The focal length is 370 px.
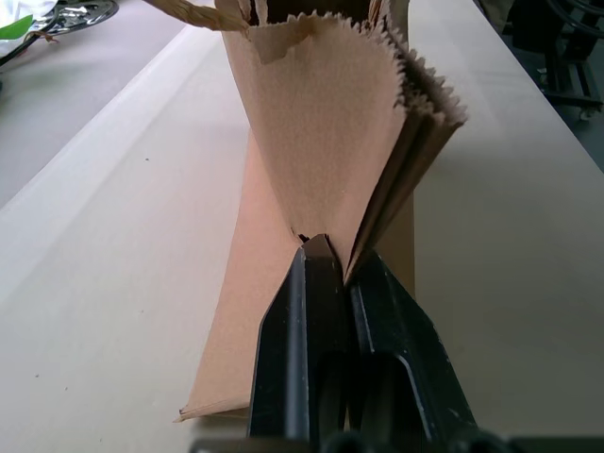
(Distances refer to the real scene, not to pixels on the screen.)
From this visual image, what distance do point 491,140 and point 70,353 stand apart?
260 millimetres

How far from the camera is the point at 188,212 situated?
0.216m

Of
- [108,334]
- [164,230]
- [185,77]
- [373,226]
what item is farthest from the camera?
[185,77]

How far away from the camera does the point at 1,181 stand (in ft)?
0.848

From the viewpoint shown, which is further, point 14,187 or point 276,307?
point 14,187

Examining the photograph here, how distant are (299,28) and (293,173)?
3.7 cm

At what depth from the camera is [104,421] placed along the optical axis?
0.135 m

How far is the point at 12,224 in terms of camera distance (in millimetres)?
224

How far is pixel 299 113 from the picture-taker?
0.268 ft

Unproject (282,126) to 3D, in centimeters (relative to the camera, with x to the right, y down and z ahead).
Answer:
(-0.5, -2.6, 9.2)

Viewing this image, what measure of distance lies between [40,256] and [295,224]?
0.170 meters

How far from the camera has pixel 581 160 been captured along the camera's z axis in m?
0.223

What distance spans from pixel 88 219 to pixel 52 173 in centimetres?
6.8

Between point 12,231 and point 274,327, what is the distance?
0.229 meters

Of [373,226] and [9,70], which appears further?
[9,70]

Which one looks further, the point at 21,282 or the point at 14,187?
the point at 14,187

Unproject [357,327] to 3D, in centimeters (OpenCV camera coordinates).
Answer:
(0.9, 1.7, 6.4)

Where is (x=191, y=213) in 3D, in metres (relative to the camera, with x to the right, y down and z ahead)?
(-0.065, -0.010, 0.215)

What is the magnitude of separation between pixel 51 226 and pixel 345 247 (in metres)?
0.216

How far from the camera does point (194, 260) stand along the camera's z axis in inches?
7.37

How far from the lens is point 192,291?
173 mm

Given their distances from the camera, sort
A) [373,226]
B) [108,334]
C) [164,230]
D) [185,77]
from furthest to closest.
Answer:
[185,77] > [164,230] > [108,334] > [373,226]

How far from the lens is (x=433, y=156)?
2.40 inches
